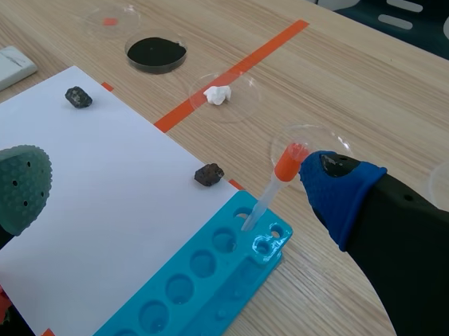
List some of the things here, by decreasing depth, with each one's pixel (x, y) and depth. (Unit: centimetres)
clear petri dish: [114, 21]; 49.8 cm
small orange piece: [108, 21]; 49.8 cm
petri dish with black powder: [149, 51]; 45.4 cm
clear petri dish: [246, 95]; 40.8 cm
white crumpled material: [216, 95]; 38.7 cm
clear petri dish: [314, 138]; 37.0 cm
dark rock: [76, 95]; 36.9 cm
dark rock: [210, 174]; 31.3 cm

